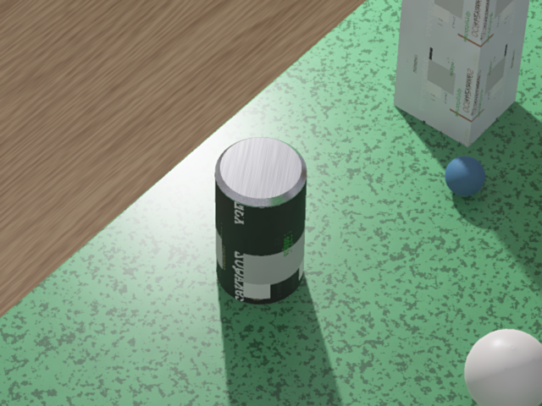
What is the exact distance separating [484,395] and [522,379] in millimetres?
30

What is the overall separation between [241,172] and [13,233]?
1.231m

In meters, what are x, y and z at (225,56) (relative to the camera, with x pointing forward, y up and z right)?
(2.896, 0.201, -0.062)

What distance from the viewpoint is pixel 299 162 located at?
1.505 meters

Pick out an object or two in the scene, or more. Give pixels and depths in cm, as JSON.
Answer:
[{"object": "can", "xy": [260, 220], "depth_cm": 149.5}]

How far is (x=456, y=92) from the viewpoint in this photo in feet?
5.396

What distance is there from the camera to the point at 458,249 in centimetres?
161.2

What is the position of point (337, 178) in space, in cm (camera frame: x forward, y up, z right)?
(165.7, 1.9, 5.2)

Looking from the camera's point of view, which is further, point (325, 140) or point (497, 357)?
point (325, 140)

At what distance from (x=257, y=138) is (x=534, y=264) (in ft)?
0.801

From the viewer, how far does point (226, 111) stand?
9.284ft

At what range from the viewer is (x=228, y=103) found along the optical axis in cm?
283.9

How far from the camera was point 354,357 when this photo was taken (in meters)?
1.545

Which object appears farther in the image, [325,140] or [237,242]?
[325,140]

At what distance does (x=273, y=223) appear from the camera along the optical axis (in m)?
1.500

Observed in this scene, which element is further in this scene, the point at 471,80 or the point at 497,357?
the point at 471,80

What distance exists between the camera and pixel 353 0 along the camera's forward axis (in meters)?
2.969

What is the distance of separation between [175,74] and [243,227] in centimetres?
138.5
